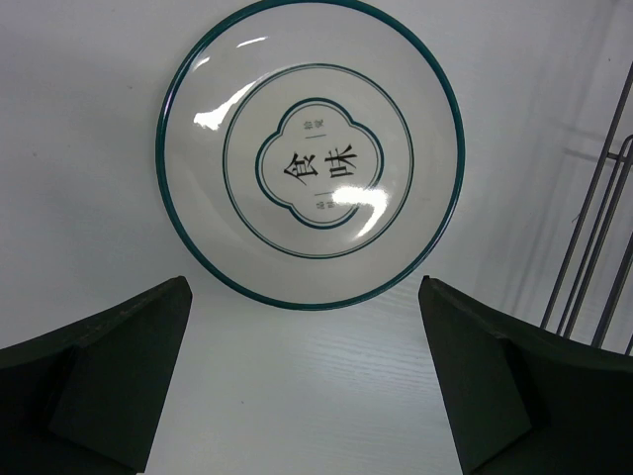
Counting only the direction the gripper points, the plate near 311,134 is ahead of the jaw tips by 12 cm.
